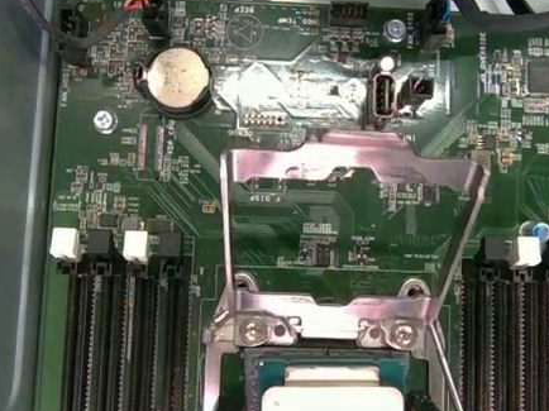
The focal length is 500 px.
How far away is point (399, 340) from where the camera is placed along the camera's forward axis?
152mm

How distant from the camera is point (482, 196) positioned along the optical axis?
162 mm

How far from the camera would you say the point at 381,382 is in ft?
0.488

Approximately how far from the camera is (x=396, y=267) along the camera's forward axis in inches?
6.33

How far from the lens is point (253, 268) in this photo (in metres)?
0.161

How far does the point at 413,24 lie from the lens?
6.65 inches

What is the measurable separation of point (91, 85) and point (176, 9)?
3.8 cm

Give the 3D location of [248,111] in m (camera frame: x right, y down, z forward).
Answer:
(-0.008, -0.031, 0.166)

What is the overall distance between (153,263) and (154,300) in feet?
0.042

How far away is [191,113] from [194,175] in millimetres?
20

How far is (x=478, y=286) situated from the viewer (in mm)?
157

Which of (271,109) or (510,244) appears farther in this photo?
(271,109)

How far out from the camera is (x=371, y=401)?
143 mm

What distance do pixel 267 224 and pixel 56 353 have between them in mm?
76

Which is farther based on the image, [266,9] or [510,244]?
[266,9]

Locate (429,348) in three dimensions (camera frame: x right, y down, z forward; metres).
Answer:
(0.049, 0.045, 0.156)

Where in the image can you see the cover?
(352, 158)
